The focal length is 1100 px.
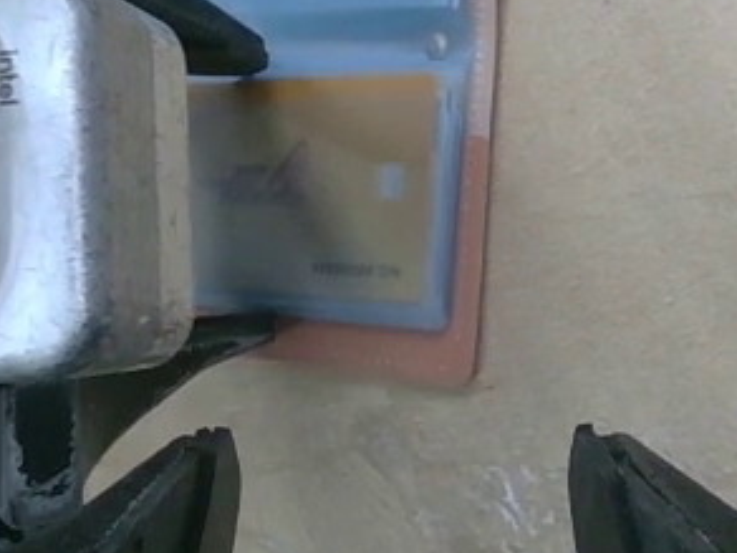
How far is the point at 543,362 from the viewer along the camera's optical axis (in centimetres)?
25.1

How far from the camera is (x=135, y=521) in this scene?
0.109 m

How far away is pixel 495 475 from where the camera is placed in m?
0.257

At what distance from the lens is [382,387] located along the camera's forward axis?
273 mm

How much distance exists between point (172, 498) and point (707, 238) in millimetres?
146

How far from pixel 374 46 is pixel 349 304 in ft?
0.206

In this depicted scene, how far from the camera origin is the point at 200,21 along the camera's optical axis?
242 mm

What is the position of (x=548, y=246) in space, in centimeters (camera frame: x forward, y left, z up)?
(24.9, -4.2, 0.7)

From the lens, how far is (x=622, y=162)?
240 millimetres

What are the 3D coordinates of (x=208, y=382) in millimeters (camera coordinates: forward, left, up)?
(304, 43, -28)

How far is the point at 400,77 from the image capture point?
0.262 m

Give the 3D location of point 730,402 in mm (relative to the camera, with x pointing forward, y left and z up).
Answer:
(227, -76, -26)

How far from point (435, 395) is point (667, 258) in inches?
2.60

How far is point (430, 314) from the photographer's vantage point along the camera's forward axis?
255mm

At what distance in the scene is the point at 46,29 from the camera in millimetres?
148

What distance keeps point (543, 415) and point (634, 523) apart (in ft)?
0.426
